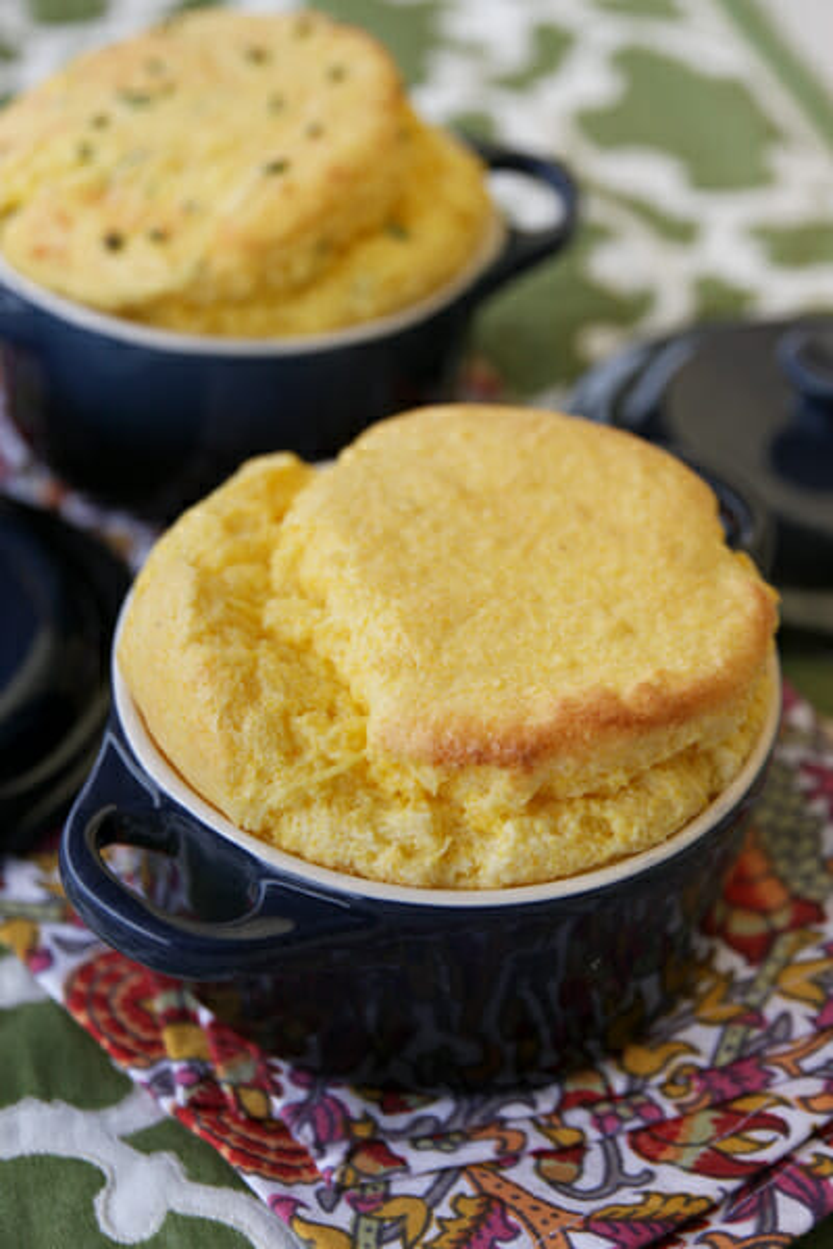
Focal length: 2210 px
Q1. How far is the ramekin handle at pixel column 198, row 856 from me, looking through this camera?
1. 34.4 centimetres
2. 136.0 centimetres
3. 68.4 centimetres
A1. 1

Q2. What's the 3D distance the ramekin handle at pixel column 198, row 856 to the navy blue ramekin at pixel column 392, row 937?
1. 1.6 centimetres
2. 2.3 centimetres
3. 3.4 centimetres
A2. 3

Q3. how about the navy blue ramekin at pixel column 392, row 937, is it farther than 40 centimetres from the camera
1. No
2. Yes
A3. 1

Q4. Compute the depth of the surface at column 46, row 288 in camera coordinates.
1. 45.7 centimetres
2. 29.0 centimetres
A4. 1

